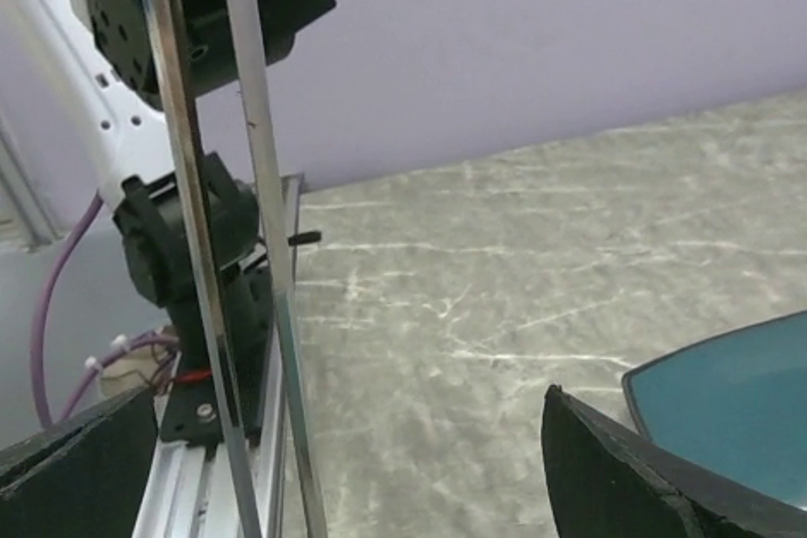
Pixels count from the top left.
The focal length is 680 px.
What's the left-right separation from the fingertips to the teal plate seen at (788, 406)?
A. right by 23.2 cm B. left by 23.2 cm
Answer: A
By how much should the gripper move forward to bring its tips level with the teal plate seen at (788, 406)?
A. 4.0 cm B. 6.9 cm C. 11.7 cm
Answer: C
